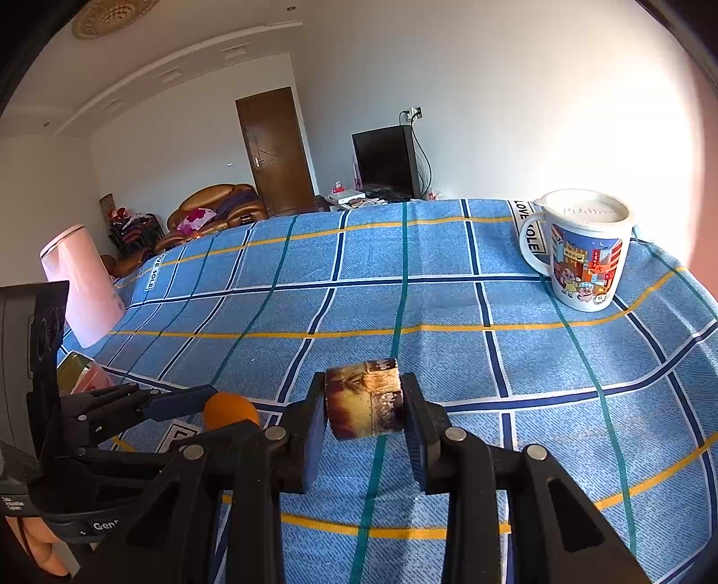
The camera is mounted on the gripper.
Question: To make space for a caption beside the brown cylinder at pixel (363,395), away from the mug, should the image be padded on the left or right edge?
Answer: Left

Question: Suppose the mug stays put and the brown cylinder at pixel (363,395) is blown away from it. Would the brown cylinder at pixel (363,395) drift to the right in the photo?
Answer: No

Question: Using a depth slice that isolates whichever of the brown cylinder at pixel (363,395) and the mug is nearer, would the slice exclude the mug?
Answer: Yes

Question: Would the brown cylinder at pixel (363,395) take up more of the picture if it were relocated to the mug's position?
Answer: No

